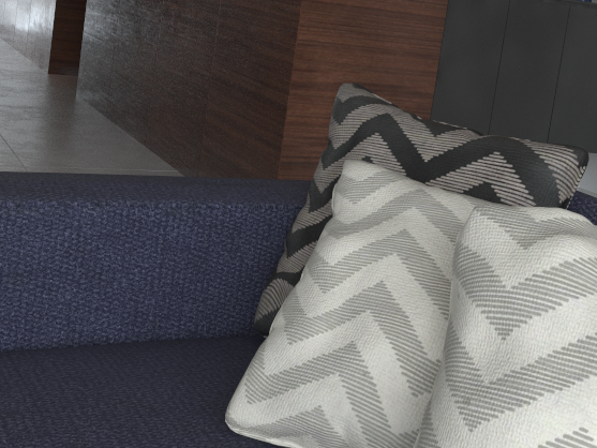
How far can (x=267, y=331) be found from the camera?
1418mm

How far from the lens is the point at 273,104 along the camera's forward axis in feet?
10.2

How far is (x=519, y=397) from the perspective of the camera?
0.86 meters

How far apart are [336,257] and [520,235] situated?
0.88 feet

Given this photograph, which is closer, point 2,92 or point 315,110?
point 315,110

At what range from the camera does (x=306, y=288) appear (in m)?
1.16

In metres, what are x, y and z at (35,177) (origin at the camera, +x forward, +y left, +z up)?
(1.39, 0.38, 0.07)

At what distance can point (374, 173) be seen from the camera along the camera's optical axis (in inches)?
49.4

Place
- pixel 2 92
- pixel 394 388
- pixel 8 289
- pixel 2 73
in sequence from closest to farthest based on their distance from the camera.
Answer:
pixel 394 388, pixel 8 289, pixel 2 92, pixel 2 73

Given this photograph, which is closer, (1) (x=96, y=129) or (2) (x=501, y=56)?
(2) (x=501, y=56)

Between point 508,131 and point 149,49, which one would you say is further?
point 149,49

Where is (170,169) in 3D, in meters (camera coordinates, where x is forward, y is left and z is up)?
(3.93, 0.52, 0.22)

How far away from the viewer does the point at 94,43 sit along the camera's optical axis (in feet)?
17.0

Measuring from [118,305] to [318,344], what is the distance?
0.41 metres

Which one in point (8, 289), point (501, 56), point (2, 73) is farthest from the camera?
point (2, 73)

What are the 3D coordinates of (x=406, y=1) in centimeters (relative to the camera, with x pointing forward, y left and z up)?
(309, -36, 74)

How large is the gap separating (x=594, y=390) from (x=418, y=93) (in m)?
2.44

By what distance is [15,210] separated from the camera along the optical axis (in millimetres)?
1289

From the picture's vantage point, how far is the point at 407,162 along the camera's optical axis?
4.40 feet

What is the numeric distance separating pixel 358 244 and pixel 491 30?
2.36 m

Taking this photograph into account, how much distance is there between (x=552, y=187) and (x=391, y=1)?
75.7 inches

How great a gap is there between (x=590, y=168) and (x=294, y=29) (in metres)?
1.82

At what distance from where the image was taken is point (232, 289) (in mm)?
1463
